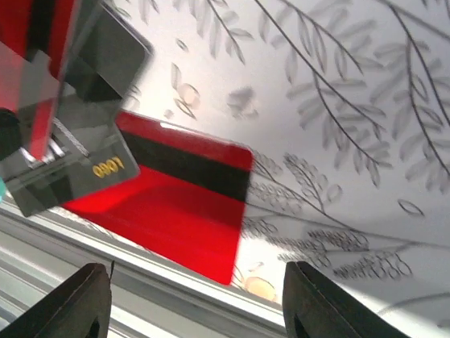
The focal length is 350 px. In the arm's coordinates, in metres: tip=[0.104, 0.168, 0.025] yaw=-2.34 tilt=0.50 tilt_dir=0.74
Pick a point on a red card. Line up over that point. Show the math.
Red card: pixel (174, 210)
Going straight down, the gripper lands at: (232, 239)
Offset right in the image ~ -0.021 m
Offset up in the image ~ 0.005 m
Image right, in the arm's axes = (cos(yaw), sin(yaw)) = (cos(-2.34), sin(-2.34)) = (-0.696, -0.718)
Image up, in the arm's axes = (-sin(yaw), cos(yaw)) = (0.718, -0.696)
Move = offset right * image right + offset up * image up = -0.021 * (-0.696, -0.718) + 0.005 * (0.718, -0.696) = (0.018, 0.012) m
Goal = tip + move = (0.104, 0.168) + (0.018, 0.012) = (0.122, 0.180) m
Length of the move = sqrt(0.018**2 + 0.012**2) = 0.022 m
Already lined up (within 0.02 m)? 0.022 >= 0.02, so no
